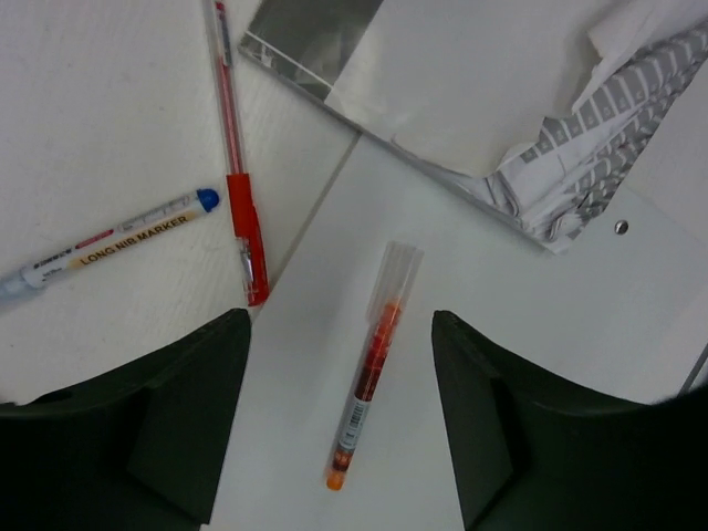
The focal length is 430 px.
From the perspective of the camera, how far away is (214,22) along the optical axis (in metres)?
0.185

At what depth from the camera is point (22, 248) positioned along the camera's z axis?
19.6 cm

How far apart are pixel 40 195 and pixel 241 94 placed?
0.332 feet

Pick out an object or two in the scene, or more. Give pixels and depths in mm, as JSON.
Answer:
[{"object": "marker", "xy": [112, 237], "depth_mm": 193}, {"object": "white sheet", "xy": [620, 333], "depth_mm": 255}, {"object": "red pen", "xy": [238, 199], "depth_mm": 199}, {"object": "orange pen", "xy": [371, 382], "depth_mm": 230}]

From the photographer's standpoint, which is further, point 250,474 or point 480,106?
point 250,474

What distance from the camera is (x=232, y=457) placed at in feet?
0.781

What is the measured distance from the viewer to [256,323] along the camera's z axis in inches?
8.70

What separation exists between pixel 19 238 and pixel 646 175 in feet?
1.041

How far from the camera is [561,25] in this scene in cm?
19.1

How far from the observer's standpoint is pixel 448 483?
0.266 meters

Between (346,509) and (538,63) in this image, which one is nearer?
(538,63)

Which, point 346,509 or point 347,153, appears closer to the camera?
point 347,153

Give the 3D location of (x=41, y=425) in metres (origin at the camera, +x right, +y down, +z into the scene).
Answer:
(-0.039, 0.019, 0.052)

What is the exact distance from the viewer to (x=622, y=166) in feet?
0.651

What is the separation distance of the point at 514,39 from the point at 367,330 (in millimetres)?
154

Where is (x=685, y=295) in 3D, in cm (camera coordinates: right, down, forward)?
(19.7, 1.5, 25.6)

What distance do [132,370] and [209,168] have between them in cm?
13.0

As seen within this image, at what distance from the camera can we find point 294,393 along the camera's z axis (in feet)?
0.766
